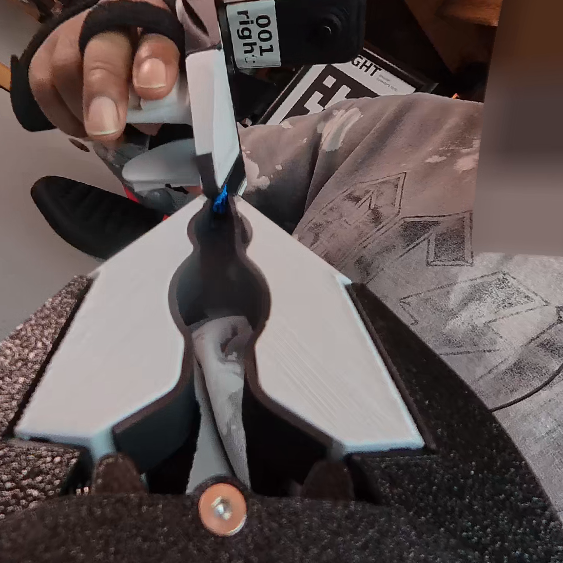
In this image, the depth of the spot at (427, 396) is roughly 3.0 inches.
The spot at (89, 247) appears at a camera distance of 14.1 inches.
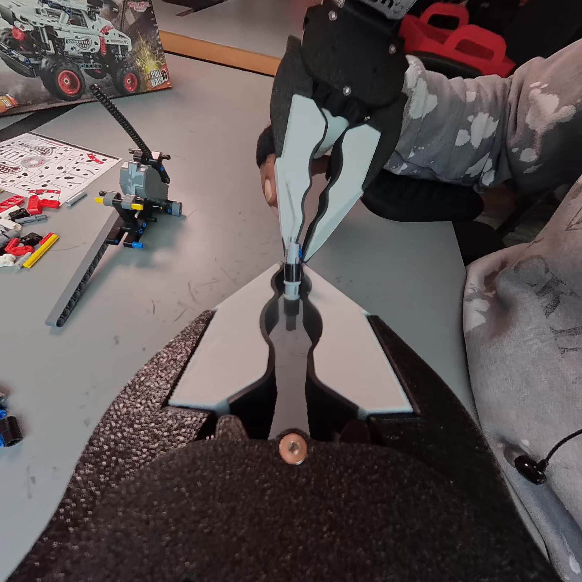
In this image, the depth of the half-built model at (141, 195) is roughly 9.1 inches.
The black perforated beam at (292, 271) appears at a camera distance of 4.8 inches.
